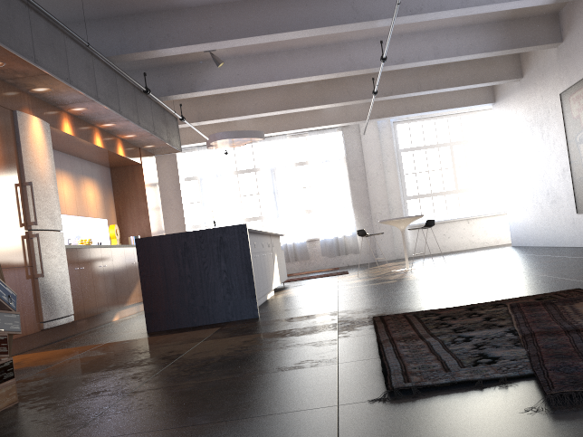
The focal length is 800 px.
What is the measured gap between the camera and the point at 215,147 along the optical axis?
14.6 metres

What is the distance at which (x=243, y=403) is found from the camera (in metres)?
3.46

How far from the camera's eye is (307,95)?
16337 millimetres

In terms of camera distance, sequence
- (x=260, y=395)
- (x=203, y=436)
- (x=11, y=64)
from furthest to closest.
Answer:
(x=11, y=64)
(x=260, y=395)
(x=203, y=436)

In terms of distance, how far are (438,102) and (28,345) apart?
13.1 meters

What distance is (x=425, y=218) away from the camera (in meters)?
22.0

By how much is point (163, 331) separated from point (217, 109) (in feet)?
29.6

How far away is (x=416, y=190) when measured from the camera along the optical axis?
72.2ft

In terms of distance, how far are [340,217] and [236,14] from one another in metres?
11.7

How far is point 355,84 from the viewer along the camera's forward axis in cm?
1630

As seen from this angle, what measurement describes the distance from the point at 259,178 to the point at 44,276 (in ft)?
45.3

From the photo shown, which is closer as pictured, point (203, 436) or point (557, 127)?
point (203, 436)

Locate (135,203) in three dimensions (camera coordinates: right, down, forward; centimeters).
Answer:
(-265, -26, 1382)

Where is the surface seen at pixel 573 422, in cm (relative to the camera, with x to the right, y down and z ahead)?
(85, 61, 235)

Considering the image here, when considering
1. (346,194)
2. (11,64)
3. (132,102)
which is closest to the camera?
(11,64)

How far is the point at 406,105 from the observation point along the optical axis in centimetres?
1907

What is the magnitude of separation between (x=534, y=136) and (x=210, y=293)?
9.82 metres

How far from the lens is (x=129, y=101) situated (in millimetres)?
11404

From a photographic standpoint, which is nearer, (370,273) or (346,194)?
(370,273)

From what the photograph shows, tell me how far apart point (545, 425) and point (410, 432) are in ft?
1.38

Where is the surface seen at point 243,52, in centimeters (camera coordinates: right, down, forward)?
(-78, -273, 1334)

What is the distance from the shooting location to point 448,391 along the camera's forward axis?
3.08 meters

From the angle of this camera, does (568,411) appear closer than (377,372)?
Yes
